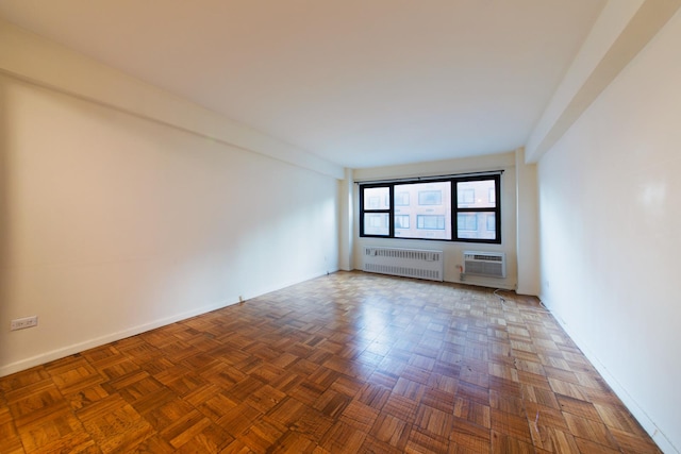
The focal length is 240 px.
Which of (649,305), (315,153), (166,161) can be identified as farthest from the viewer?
(315,153)

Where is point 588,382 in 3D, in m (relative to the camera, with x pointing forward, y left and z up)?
(1.87, -1.89, -1.18)

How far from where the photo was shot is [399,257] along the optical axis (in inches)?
211

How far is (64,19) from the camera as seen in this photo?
1.72 m

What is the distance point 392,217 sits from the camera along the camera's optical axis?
5758 millimetres

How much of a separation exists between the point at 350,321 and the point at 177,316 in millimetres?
2075

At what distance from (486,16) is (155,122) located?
3206 mm

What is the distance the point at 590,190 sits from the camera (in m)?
2.17

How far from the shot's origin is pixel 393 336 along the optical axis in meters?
2.60

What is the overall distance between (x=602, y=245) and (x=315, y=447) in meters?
2.56

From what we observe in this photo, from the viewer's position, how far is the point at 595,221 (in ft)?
6.84

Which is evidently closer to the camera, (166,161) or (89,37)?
(89,37)

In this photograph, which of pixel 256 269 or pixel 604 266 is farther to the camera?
pixel 256 269

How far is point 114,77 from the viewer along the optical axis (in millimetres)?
2293

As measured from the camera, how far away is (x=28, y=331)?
198 cm

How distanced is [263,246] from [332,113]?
2.33m

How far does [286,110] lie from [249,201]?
4.97 feet

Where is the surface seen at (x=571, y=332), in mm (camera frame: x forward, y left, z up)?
(2566, -2424, -1103)

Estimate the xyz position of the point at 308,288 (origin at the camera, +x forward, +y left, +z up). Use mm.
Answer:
(4422, 586, -1114)

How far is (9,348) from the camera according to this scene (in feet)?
6.24

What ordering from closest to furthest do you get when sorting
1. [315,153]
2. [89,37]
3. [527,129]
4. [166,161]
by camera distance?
[89,37], [166,161], [527,129], [315,153]

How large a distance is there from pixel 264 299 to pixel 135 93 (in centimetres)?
295

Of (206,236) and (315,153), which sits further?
(315,153)
